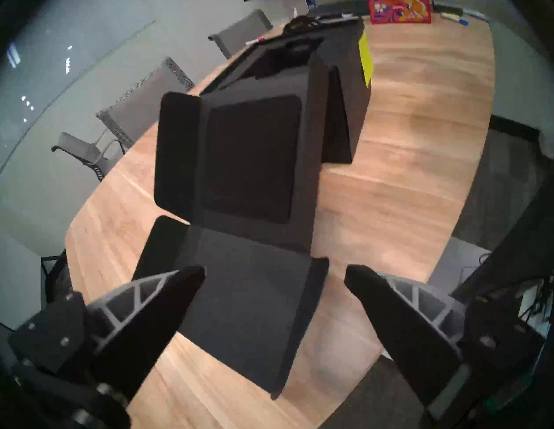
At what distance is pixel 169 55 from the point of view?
2.14 m

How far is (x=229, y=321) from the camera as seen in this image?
9.72 inches

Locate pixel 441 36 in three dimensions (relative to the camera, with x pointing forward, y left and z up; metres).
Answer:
(0.480, -0.493, 0.532)

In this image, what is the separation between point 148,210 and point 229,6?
1904mm

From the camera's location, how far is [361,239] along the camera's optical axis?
262mm

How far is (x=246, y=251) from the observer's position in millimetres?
275

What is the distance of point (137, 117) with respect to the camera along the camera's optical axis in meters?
0.88

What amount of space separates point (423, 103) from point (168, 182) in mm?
457

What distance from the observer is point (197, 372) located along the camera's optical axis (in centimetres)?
24.2

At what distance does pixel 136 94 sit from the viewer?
86.0 centimetres

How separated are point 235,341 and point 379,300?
0.673 ft

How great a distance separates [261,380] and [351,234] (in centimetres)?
19.6

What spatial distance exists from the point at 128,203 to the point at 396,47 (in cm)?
85.9

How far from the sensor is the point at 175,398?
230 mm

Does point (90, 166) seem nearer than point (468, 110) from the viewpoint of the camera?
No

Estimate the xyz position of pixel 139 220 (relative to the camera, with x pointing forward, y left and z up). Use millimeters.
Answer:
(475, 322, -14)

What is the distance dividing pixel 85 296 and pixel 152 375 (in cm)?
29.9

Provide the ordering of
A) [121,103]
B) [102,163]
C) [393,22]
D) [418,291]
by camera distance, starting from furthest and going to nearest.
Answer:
[102,163]
[121,103]
[393,22]
[418,291]

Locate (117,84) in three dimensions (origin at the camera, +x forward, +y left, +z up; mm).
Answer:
(1882, 1661, 1347)

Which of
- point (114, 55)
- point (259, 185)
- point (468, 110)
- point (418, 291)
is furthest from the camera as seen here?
point (114, 55)

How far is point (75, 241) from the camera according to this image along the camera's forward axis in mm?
575

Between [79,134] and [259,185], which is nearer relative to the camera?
[259,185]

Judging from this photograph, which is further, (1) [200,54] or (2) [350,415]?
(1) [200,54]
